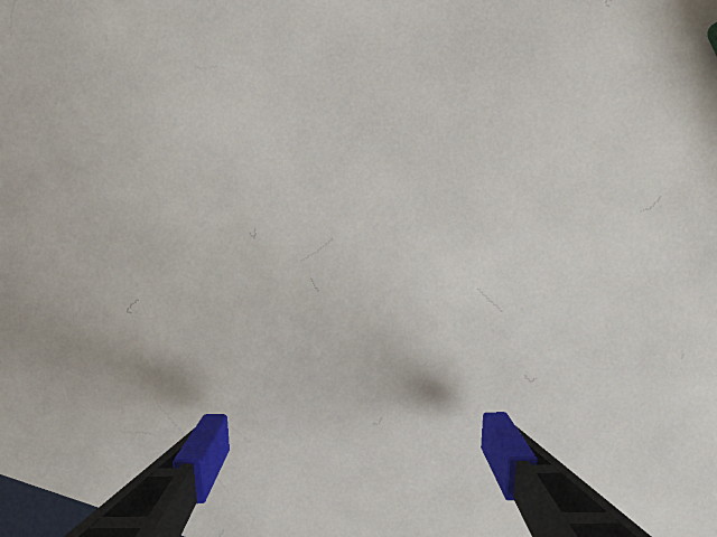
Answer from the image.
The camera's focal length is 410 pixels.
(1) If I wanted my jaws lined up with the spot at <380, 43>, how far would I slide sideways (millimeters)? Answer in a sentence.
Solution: The horizontal offset in the image from the tool tip to the spot at <380, 43> is 8mm right.
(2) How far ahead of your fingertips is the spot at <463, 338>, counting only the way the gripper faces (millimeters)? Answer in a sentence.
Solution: Moving straight along its axis, the tool tip reaches the level of the spot at <463, 338> after 17mm.
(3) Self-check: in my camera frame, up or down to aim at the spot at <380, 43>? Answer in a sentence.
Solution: To point right at the spot at <380, 43>, the image-frame shift for the gripper is up.
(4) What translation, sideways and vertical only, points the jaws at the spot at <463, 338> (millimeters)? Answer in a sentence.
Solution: Relative to where the gripper currently aims, the spot at <463, 338> lies 37mm right and 24mm up.
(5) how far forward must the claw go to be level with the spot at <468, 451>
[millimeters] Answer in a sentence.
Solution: Along where the gripper points, the separation between its tips and the spot at <468, 451> is 16mm.
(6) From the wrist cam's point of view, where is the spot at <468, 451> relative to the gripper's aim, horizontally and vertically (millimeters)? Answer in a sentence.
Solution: Getting the TCP in line with the spot at <468, 451> takes 41mm right and 18mm down.
